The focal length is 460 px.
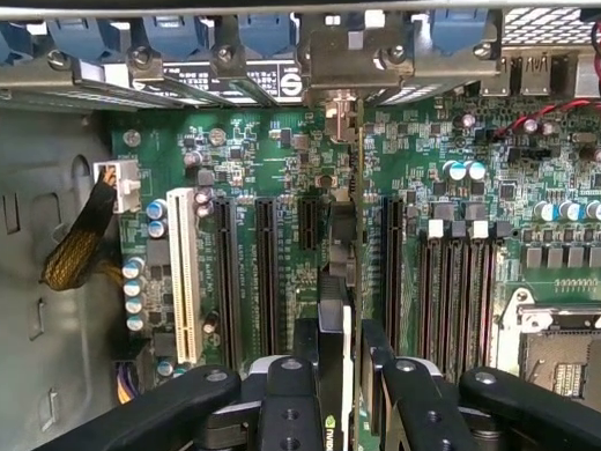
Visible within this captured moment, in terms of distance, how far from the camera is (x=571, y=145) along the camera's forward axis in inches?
8.49

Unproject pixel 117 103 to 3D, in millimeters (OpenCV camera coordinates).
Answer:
(-70, -46, 172)

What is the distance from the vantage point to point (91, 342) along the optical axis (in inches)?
8.50

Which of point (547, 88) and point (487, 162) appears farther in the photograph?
point (487, 162)

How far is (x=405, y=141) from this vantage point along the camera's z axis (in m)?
0.217

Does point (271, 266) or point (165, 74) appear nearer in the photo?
point (165, 74)

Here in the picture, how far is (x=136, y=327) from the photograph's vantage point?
230mm

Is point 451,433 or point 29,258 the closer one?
point 451,433

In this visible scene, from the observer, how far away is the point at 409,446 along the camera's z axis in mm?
78

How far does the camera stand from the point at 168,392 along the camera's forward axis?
0.098 m

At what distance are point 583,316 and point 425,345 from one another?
8.1 cm

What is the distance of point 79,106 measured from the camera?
0.178 m

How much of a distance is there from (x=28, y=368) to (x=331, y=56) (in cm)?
15.7

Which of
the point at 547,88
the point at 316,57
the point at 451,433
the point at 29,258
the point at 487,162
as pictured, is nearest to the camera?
the point at 451,433

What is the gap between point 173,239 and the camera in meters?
0.216

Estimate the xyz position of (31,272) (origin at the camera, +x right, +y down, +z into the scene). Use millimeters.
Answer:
(-102, 18, 173)

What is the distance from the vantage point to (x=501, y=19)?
0.103 meters

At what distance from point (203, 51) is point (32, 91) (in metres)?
0.053

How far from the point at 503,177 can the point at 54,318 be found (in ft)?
0.694

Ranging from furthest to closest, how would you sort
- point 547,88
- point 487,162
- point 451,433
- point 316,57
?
point 487,162 → point 547,88 → point 316,57 → point 451,433

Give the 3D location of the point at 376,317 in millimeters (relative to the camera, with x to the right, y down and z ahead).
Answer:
(39, 47, 233)

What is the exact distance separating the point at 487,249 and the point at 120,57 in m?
0.184

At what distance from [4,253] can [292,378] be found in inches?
4.57
